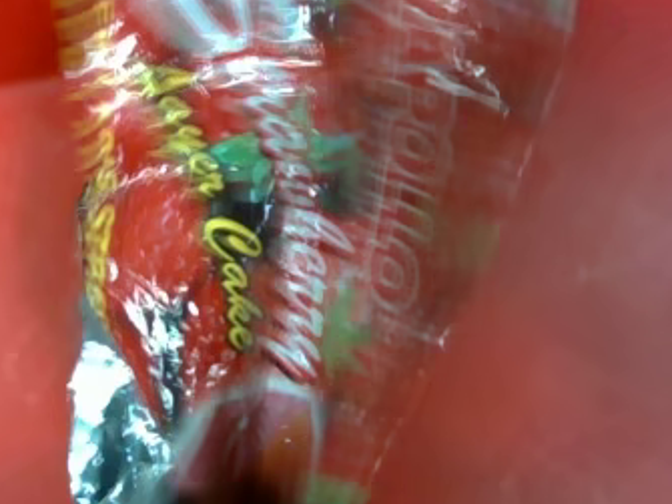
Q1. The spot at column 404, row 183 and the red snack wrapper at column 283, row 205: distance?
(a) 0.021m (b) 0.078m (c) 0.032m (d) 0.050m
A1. (a)

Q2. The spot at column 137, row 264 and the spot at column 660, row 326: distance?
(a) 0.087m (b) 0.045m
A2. (a)

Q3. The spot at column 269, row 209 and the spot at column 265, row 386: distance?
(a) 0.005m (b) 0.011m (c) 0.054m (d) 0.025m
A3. (d)

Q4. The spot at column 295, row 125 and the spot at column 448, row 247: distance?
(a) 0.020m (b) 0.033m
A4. (b)

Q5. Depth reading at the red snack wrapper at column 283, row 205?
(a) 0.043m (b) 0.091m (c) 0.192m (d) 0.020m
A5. (b)

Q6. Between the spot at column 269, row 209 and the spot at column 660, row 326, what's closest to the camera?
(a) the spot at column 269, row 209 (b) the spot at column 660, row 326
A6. (a)

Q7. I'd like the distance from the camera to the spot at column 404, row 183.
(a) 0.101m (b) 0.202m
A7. (a)

